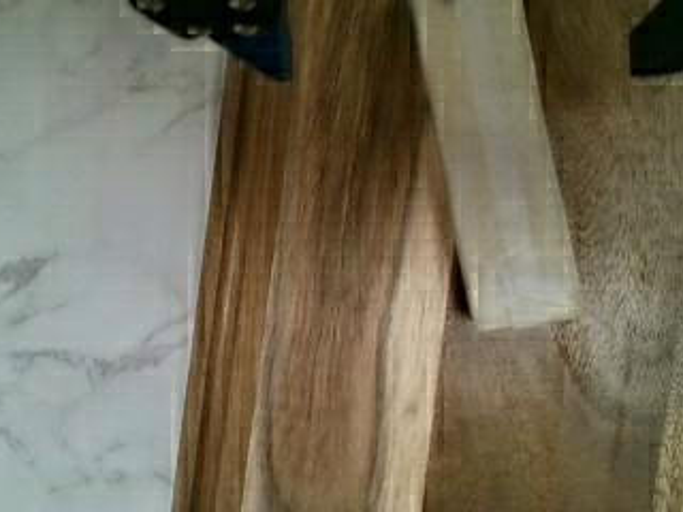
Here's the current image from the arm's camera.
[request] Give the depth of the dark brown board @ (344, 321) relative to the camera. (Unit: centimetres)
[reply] About 23.6 centimetres.
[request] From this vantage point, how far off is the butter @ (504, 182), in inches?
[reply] Approximately 8.3 inches.
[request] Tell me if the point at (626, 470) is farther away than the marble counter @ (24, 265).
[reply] No.
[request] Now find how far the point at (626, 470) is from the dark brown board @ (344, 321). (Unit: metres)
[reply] About 0.105 metres, straight-line.
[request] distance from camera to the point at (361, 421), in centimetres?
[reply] Estimated at 23.6 centimetres.
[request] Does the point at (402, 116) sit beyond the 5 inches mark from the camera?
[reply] Yes.
